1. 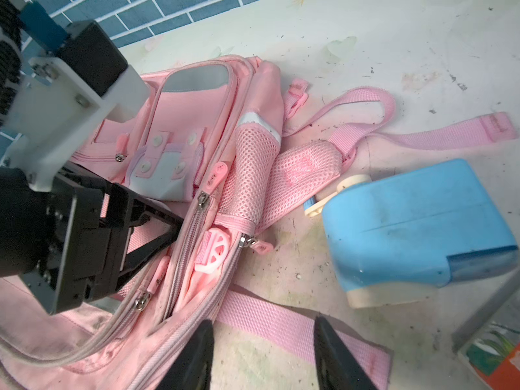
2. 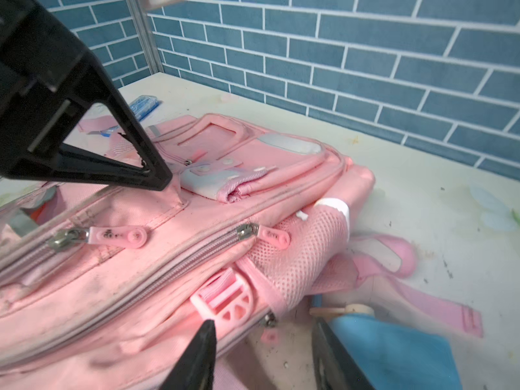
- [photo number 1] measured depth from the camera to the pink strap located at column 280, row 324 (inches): 6.8
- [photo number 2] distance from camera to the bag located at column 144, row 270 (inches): 5.3
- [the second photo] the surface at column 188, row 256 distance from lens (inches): 5.5
